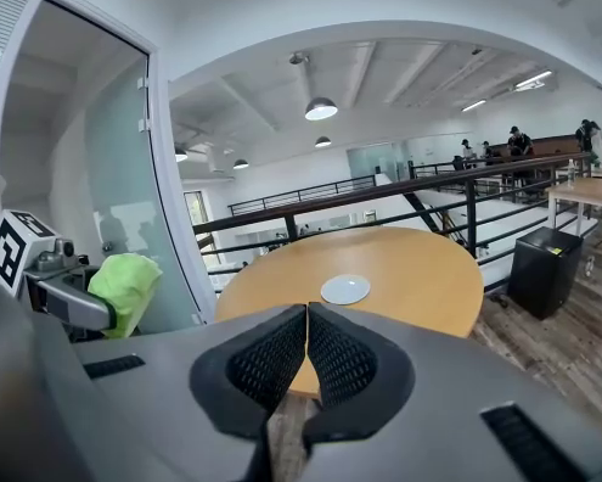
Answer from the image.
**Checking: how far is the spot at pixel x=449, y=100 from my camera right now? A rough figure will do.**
The camera is 4.2 m from the spot at pixel x=449, y=100.

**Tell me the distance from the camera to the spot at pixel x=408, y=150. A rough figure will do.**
About 5.8 m from the camera.

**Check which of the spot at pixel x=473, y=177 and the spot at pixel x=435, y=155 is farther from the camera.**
The spot at pixel x=435, y=155 sits farther back.

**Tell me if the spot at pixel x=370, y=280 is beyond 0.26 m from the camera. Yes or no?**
yes

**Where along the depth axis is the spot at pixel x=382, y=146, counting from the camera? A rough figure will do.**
I'd estimate 5.9 m.

